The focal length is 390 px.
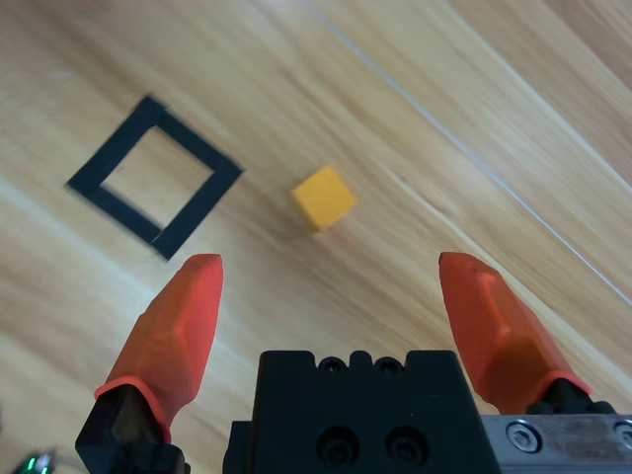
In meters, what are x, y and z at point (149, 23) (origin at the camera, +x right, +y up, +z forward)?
(-0.142, 0.190, 0.328)

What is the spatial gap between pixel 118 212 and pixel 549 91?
17.17 inches

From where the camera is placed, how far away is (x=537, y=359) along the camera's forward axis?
9.7 centimetres

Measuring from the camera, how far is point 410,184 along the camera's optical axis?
0.369m

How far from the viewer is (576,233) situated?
0.402 meters

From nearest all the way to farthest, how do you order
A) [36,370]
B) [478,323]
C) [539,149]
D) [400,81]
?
[478,323] < [36,370] < [400,81] < [539,149]

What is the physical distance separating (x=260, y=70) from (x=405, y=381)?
0.331 m

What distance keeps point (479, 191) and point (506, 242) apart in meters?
0.059

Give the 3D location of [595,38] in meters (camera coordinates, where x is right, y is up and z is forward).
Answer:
(0.300, 0.222, 0.410)

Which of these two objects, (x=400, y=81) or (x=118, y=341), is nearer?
(x=118, y=341)

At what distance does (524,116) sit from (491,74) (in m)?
0.055

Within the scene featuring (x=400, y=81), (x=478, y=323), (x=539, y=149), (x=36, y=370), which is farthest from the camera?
(x=539, y=149)

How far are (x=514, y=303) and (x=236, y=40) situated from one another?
0.329 meters

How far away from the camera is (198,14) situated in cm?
33.6

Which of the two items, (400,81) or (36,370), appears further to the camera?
(400,81)

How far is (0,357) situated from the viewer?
11.93 inches

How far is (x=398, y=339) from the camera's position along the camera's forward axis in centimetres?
36.5

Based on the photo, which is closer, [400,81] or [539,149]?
[400,81]

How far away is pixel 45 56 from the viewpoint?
1.025 ft

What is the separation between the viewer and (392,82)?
1.206 feet

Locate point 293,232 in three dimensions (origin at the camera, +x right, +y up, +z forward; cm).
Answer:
(-2.0, 1.1, 34.8)

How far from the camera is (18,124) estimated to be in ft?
1.011

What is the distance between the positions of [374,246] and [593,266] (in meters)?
0.245
